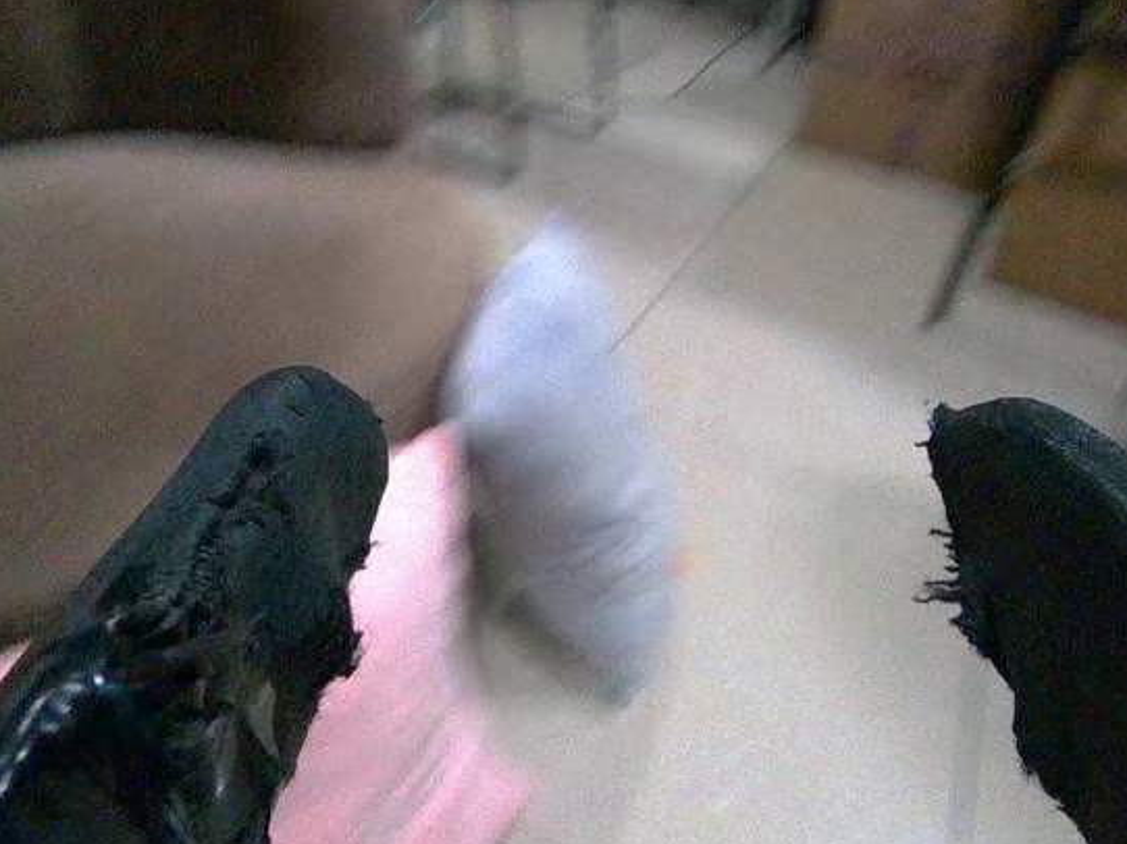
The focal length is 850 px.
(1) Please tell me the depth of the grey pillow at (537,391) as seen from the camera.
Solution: The depth of the grey pillow at (537,391) is 615 mm.
